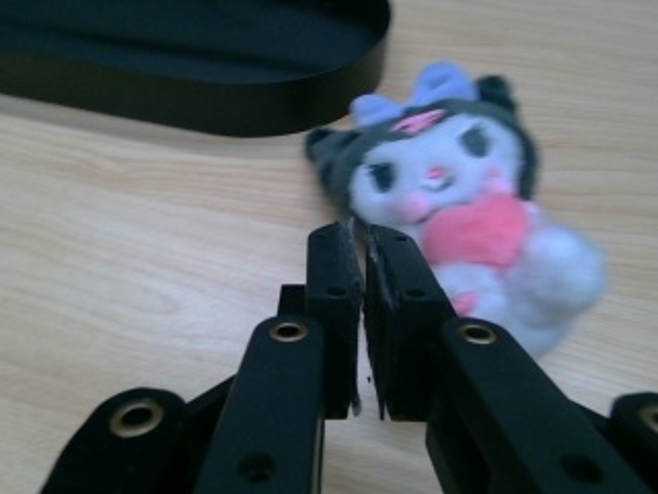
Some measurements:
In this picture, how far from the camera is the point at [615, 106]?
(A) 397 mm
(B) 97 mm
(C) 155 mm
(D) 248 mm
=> D
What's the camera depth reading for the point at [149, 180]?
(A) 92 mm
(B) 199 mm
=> B
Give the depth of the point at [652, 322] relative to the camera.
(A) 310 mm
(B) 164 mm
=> B
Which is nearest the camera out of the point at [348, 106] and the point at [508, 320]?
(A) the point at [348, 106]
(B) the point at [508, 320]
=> B
